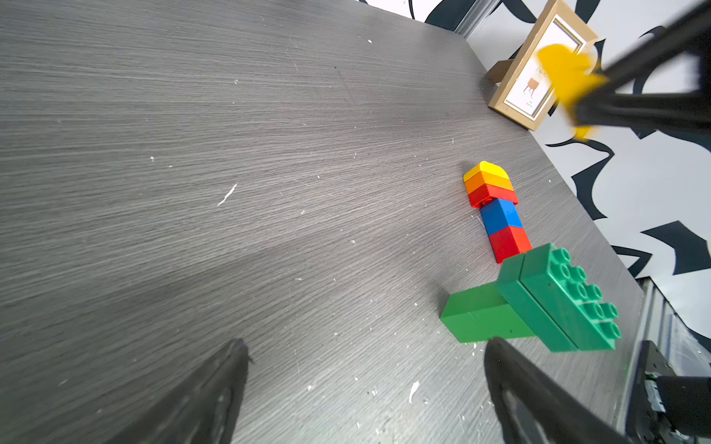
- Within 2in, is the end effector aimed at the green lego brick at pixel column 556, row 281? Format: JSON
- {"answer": false}
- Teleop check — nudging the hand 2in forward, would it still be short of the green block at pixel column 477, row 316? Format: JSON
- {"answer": true}
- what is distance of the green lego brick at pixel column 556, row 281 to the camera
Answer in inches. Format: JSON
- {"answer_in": 6.3}
